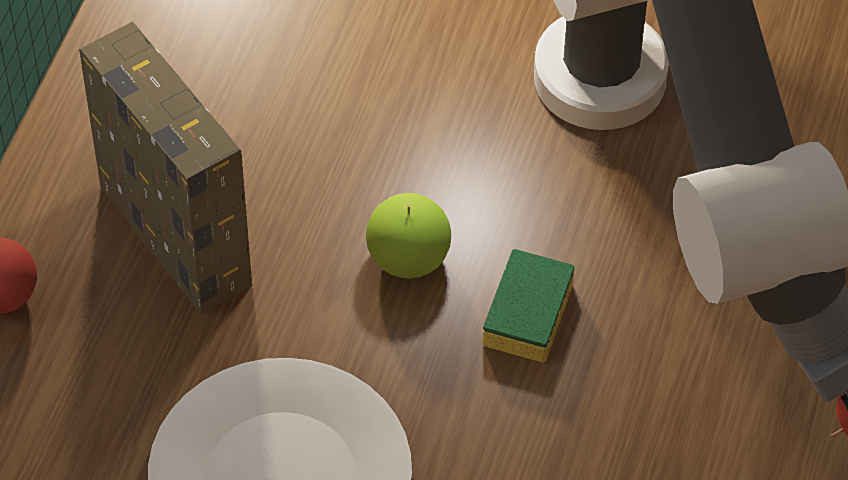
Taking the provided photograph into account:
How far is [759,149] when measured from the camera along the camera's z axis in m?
1.968

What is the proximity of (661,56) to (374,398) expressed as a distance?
0.457 metres

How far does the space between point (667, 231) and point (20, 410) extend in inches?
24.00

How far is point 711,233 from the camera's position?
6.349 feet

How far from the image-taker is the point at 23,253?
2.398m

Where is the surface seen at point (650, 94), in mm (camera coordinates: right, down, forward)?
(213, -137, 2533)

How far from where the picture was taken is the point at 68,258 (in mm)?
2460

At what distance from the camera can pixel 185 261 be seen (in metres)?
2.383

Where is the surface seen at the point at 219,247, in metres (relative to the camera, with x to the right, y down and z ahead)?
(-0.179, 0.007, 2.364)

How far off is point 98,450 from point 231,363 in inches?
5.65

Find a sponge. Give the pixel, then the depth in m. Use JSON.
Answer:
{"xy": [528, 305], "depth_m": 2.396}

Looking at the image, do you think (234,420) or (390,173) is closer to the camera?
(234,420)

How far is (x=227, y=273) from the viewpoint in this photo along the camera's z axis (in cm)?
240.3

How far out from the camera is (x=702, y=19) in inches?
79.42

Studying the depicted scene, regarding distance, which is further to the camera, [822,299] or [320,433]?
[320,433]

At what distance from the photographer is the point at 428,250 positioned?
94.58 inches

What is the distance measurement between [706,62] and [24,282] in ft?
2.308
